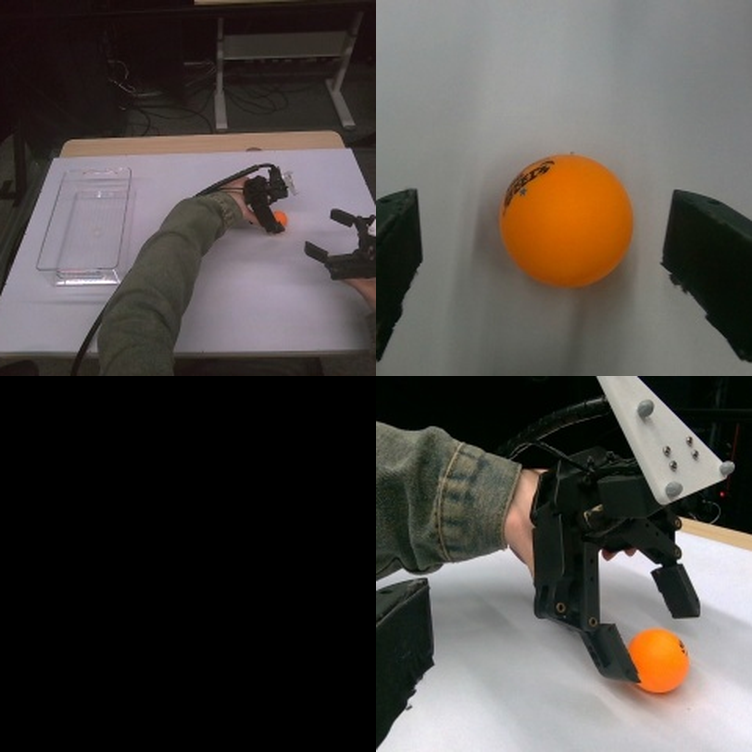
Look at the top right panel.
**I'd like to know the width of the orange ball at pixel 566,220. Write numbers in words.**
four centimetres

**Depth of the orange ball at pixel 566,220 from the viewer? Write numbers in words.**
nine centimetres

